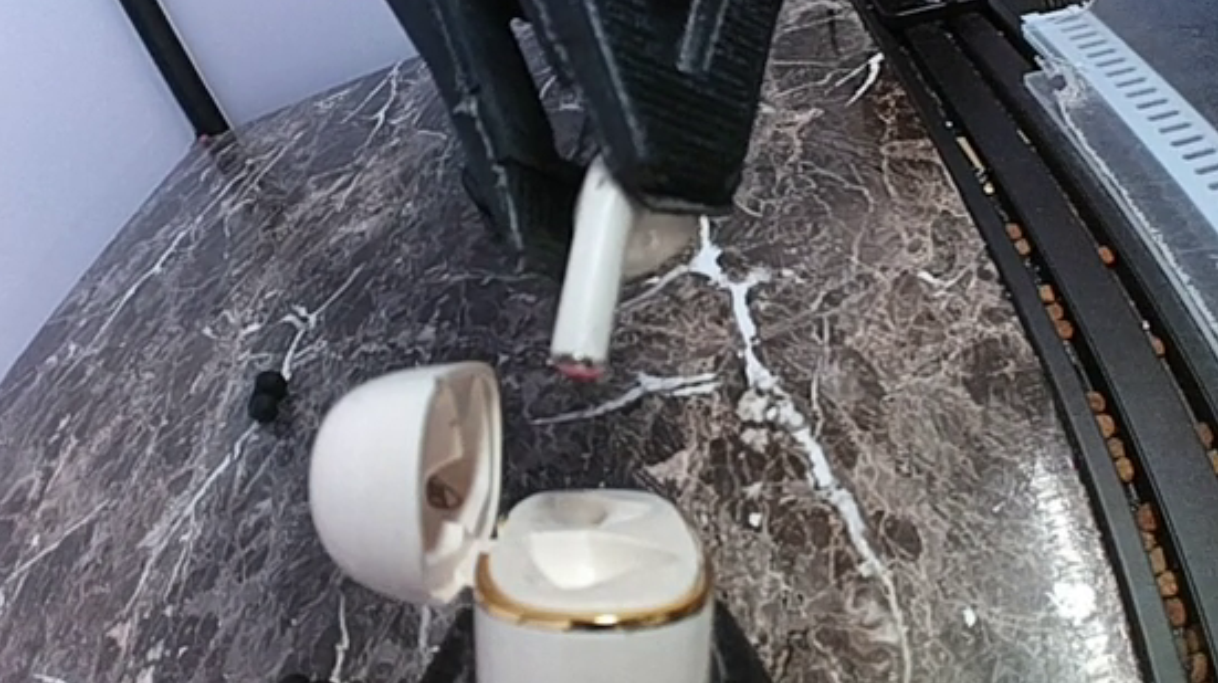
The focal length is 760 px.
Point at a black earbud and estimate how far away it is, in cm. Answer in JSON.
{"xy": [268, 398], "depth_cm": 33.7}
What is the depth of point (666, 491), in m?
0.23
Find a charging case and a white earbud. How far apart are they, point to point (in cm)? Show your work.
Charging case: at (593, 617), depth ≈ 5.4 cm
White earbud: at (593, 268), depth ≈ 8.0 cm
Difference across the image ≈ 2.6 cm
Depth difference = 8.0 - 5.4 = 2.6 cm
Distance = √(difference across the image² + depth difference²) = √(2.6² + 2.6²) = 3.7 cm
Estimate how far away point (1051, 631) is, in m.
0.15
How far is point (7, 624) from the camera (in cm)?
27.4
